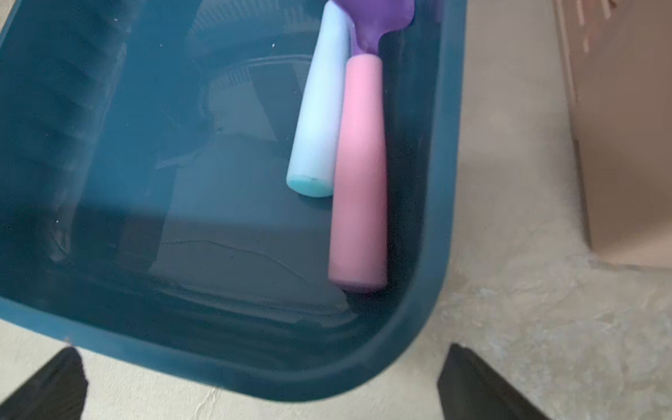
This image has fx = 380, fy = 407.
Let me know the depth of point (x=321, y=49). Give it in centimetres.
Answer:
Close to 20.5 cm.
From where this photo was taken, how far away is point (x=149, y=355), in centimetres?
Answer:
Roughly 12.6 cm.
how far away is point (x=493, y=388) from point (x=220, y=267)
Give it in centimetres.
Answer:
Somewhere around 14.6 cm.
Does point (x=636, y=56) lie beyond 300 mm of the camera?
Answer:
No
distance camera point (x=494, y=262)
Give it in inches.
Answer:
Roughly 7.5 in from the viewpoint.
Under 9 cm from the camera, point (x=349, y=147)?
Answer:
No
